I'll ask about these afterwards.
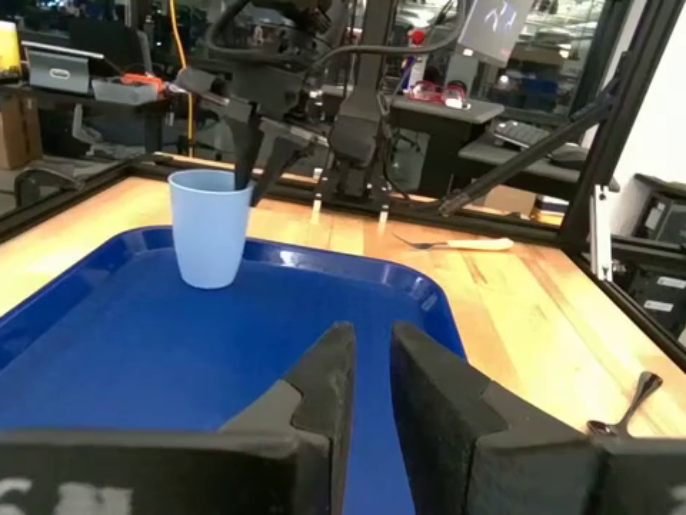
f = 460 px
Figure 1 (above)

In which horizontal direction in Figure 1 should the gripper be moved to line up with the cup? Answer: left
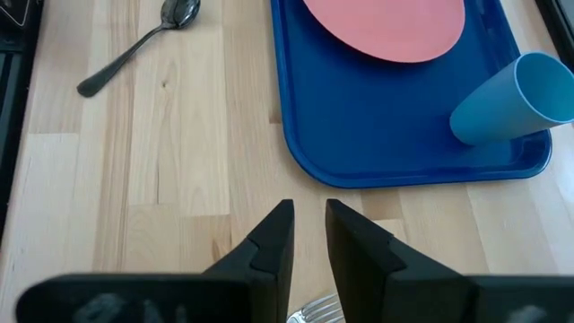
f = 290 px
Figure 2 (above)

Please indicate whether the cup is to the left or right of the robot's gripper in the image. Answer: right
